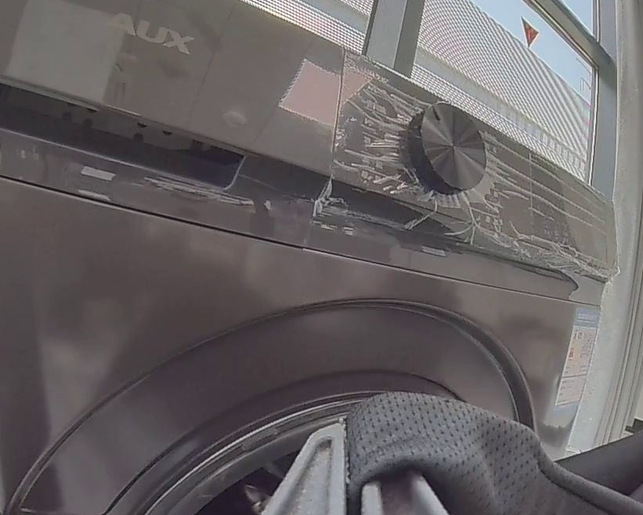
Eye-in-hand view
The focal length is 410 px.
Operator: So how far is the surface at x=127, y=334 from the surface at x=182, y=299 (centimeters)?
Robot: 3cm
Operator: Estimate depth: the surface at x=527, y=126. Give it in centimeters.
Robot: 154cm
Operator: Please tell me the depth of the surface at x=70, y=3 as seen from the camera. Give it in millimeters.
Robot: 145mm
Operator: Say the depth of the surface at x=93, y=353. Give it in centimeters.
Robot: 18cm
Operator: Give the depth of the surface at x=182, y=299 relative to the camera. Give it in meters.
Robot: 0.19m
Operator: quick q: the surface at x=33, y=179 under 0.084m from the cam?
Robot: nope
